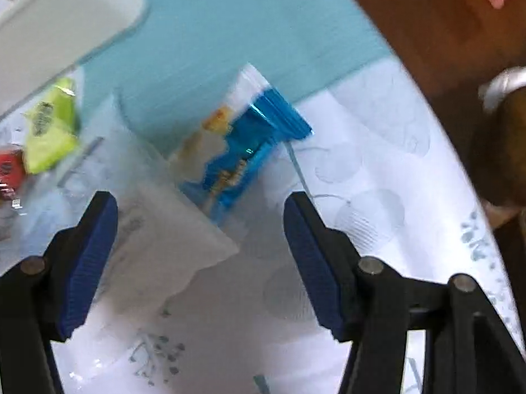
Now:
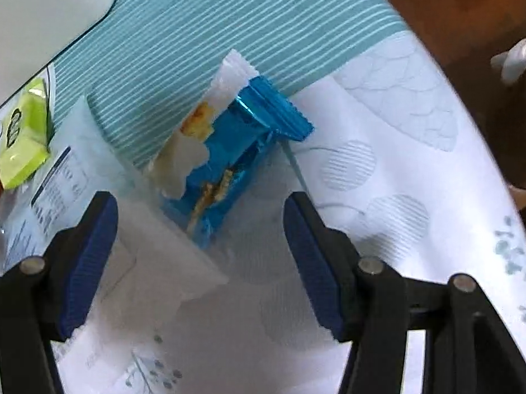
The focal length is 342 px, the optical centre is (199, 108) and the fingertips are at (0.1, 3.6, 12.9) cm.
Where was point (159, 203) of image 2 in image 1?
[180, 185]
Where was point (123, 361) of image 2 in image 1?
[129, 337]
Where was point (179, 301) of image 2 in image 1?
[191, 272]
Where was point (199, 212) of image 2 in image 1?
[215, 194]
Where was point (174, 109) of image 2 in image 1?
[197, 109]
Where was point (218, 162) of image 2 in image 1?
[234, 154]
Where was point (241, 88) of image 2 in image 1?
[254, 95]
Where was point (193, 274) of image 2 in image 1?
[206, 245]
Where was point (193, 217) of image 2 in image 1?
[209, 198]
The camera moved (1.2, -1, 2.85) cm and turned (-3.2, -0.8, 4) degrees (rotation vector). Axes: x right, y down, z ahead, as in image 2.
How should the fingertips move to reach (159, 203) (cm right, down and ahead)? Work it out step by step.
In image 1: (180, 185)
Lens distortion: small
With the camera's turn undone = (180, 185) rotated by (3.2, 0.8, -4) degrees = (190, 166)
Shift in y = 166 - 203 = -37 px
Pixels from centre = 166 - 108 = 58 px
Depth = (focal length * move down - pixels from centre * move ahead) / shift = (342 * (-1) - 58 * 2.85) / (-37) = (-342 - 165.3) / (-37) = -507.3 / (-37) = 13.7 cm
Right of the camera = (x - centre x) * depth / focal length = (159 - 199) * 13.7 / 342 = -1.6 cm
Down from the camera = (y - centre y) * depth / focal length = (203 - 108) * 13.7 / 342 = 3.8 cm
Offset = (right, down, depth) - fingertips = (-1.6, 3.8, 13.7) - (0.1, 3.6, 12.9) = (-1.7, 0.2, 0.8) cm
Is that point where the fingertips would close? maybe
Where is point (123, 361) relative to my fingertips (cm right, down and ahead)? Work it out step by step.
In image 1: (129, 337)
Lens distortion: too large to triangulate
Depth by eye ~ 13.5 cm
Right of the camera ~ -3.9 cm
Down from the camera ~ 12.8 cm
Offset = (right, down, depth) - fingertips = (-3.9, 12.8, 13.5) - (0.1, 3.6, 12.9) = (-4.0, 9.2, 0.6) cm
Is that point where the fingertips would close? no
